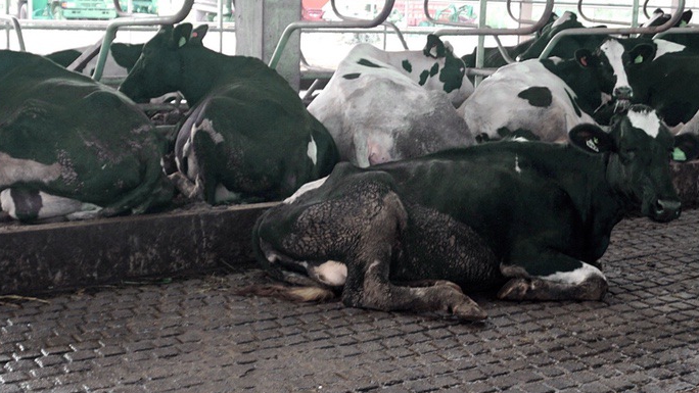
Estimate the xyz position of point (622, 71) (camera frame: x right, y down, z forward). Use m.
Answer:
(2.15, -0.98, 7.58)

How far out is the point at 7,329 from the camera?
3741 mm

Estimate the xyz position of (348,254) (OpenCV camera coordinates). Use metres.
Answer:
(0.00, 0.25, 4.19)

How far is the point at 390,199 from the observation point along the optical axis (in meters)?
4.21

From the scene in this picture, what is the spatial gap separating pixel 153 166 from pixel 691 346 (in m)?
2.61

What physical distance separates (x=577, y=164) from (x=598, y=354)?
114 centimetres

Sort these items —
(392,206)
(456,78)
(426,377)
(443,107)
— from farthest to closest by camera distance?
1. (456,78)
2. (443,107)
3. (392,206)
4. (426,377)

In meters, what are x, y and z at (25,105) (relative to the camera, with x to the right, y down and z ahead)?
(-1.60, -0.45, 4.68)

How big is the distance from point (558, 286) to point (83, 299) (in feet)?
6.96

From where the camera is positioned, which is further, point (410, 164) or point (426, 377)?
point (410, 164)

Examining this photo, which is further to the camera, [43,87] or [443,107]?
[443,107]

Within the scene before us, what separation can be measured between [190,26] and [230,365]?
134 inches

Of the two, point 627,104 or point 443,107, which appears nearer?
point 627,104

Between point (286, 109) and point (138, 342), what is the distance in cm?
229

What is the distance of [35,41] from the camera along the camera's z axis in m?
21.4

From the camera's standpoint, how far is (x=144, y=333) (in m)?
3.78

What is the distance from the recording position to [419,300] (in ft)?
13.5

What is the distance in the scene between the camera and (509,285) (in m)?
4.38

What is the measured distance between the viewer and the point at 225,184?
206 inches

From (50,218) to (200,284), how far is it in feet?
2.59

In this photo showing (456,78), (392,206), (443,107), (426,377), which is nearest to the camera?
(426,377)

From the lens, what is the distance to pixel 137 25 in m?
5.55

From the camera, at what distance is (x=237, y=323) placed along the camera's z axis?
3.95 m
